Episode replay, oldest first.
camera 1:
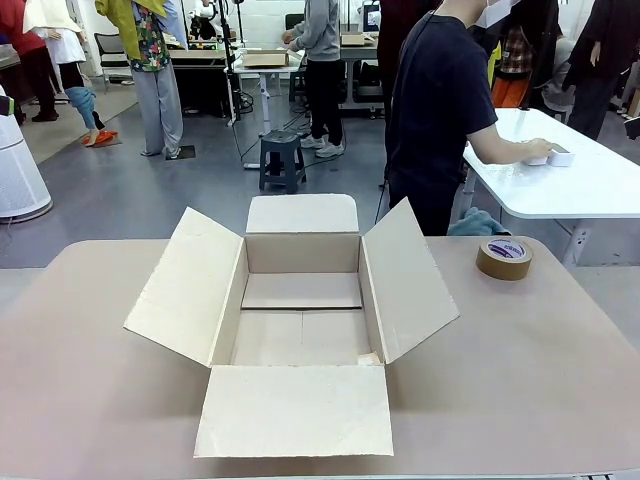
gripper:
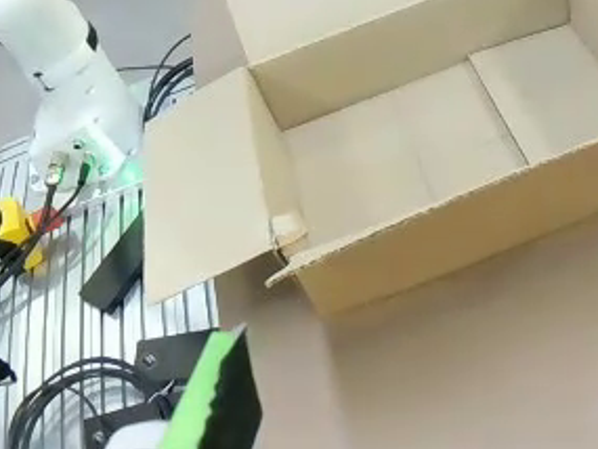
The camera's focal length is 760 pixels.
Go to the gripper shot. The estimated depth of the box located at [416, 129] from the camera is 75.1 centimetres.
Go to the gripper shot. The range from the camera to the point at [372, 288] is 62.7 centimetres.
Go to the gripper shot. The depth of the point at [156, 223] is 65.8 centimetres.
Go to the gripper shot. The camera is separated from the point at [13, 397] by 91.2 centimetres.
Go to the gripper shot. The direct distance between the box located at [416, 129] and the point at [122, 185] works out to 49.3 centimetres.
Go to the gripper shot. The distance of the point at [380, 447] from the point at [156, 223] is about 27.1 centimetres.
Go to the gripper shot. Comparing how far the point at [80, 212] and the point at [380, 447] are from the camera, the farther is the point at [80, 212].
